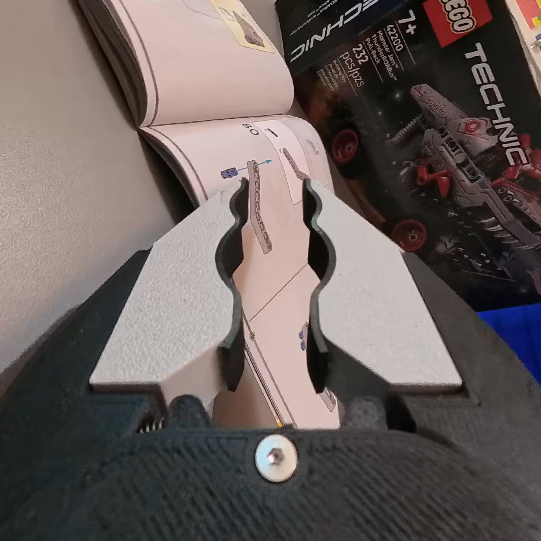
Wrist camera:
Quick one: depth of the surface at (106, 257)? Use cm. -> 11.9 cm
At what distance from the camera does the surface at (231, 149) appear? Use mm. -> 161 mm
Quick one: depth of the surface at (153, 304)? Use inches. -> 3.2 in
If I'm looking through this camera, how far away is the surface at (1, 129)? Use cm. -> 10.0 cm
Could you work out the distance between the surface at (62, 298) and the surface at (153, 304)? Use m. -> 0.044 m
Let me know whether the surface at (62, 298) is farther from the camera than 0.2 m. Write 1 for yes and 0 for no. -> 0
